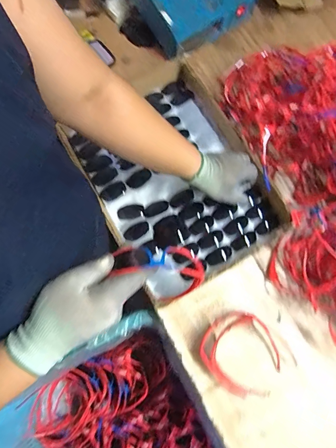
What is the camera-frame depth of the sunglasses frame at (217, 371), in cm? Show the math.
Opposite edges: (241, 311), (241, 397)
True span across the line of sight: about 16.3 cm
Span in pixels = 397 - 311 = 86 px
Focal length: about 320 px
Distance = focal length * true span / span in pixels = 320 * 16.3 / 86 = 60.7 cm
